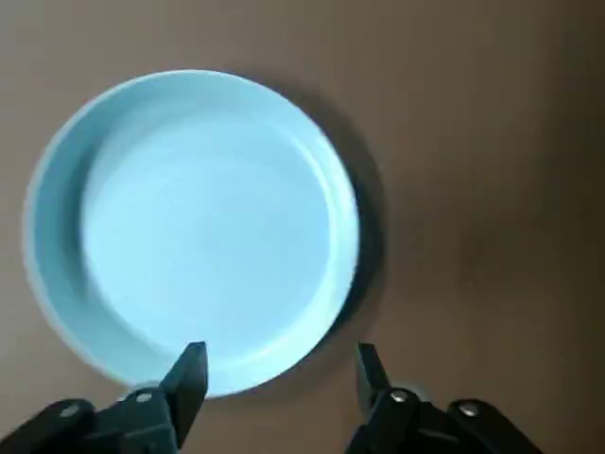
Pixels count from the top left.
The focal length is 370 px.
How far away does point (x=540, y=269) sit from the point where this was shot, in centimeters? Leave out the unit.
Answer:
23.4
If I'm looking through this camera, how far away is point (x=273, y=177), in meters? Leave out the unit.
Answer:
0.220
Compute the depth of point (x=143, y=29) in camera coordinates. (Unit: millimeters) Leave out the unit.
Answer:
214
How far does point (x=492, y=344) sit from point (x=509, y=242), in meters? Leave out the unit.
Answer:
0.067
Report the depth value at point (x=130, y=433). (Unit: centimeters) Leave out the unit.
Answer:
8.1
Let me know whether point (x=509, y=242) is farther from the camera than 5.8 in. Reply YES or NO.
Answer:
YES.
